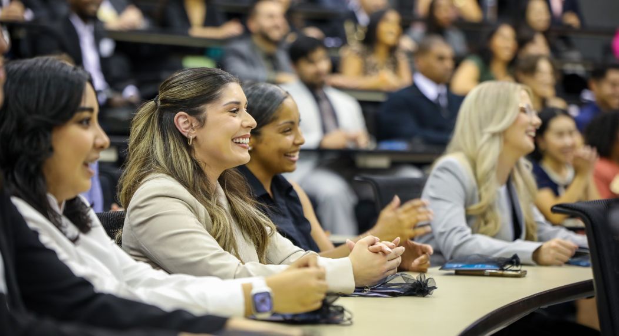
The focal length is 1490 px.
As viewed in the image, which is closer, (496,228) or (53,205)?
(53,205)

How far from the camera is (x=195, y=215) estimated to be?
3.78 m

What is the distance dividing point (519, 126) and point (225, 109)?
7.24ft

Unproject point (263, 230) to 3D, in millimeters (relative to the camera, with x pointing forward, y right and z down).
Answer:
(4229, -130, 178)

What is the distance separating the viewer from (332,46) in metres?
14.1

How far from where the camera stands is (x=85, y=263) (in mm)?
2926

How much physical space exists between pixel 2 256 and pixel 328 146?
6904 millimetres

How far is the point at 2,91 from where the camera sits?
276cm

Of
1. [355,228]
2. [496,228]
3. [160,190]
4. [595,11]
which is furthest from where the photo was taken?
[595,11]

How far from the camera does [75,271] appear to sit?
2788 millimetres

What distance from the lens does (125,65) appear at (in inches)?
466

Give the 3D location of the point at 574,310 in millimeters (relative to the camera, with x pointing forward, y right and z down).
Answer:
(9049, 1612, 868)

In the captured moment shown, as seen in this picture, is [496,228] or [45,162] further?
[496,228]

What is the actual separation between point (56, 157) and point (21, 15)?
788 cm

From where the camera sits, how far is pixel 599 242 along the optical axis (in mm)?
4044

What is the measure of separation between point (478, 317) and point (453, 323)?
0.15 meters

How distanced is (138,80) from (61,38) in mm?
729

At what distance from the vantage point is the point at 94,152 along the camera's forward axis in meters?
2.97

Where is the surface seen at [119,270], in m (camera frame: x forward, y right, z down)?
(3.13, -0.40, 0.22)

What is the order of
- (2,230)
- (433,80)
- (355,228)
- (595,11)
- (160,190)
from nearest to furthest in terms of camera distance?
(2,230) < (160,190) < (355,228) < (433,80) < (595,11)

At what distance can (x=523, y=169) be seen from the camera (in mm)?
6360

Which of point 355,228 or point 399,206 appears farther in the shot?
point 355,228

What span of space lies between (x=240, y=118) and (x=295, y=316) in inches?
44.1
